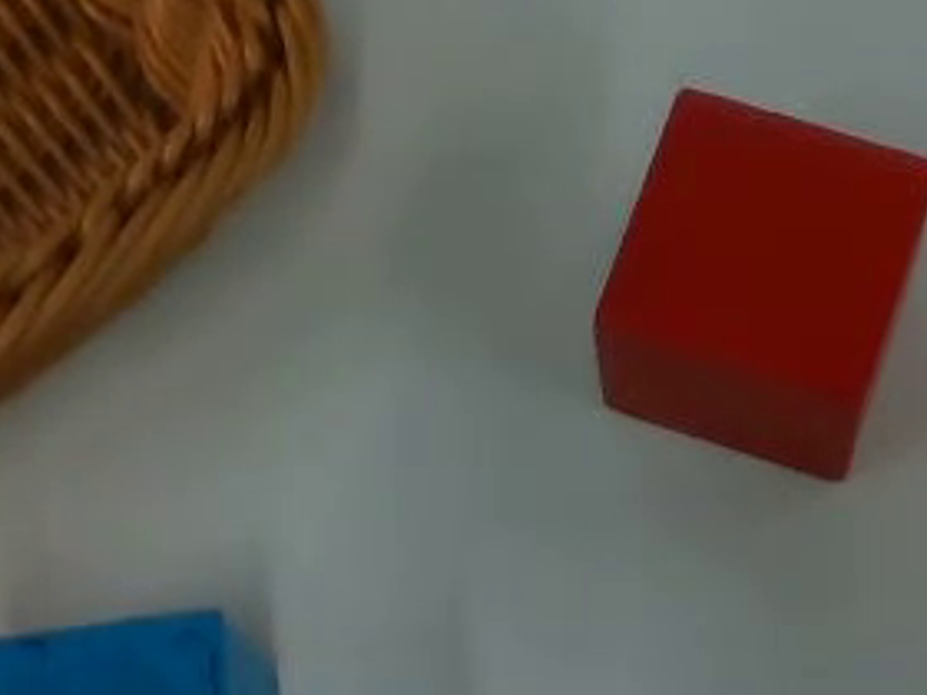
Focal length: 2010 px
Query: To grasp the red block, what opening width is needed? Use cm.
Result: 5 centimetres
